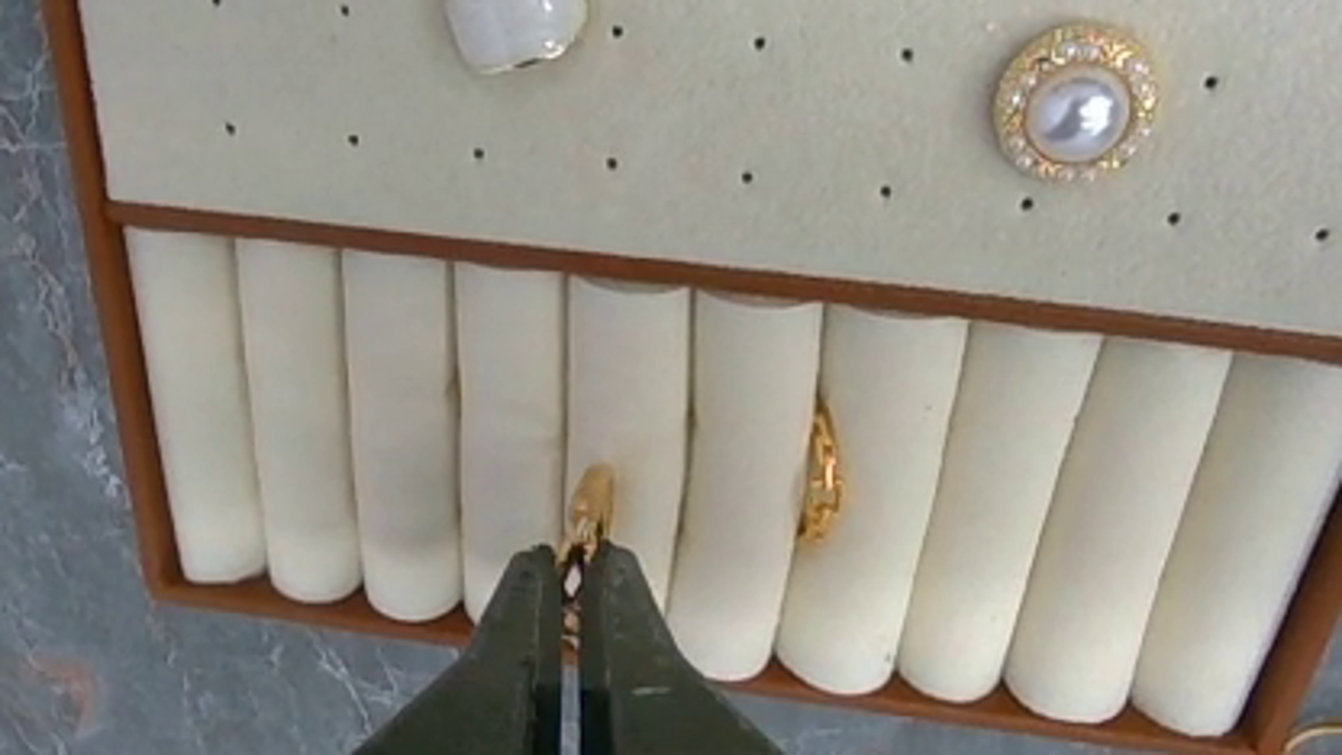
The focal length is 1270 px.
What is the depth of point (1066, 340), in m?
0.140
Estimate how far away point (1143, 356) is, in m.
0.139
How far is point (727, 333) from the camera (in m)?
0.145
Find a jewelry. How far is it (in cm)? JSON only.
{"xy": [1072, 114], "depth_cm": 12.2}
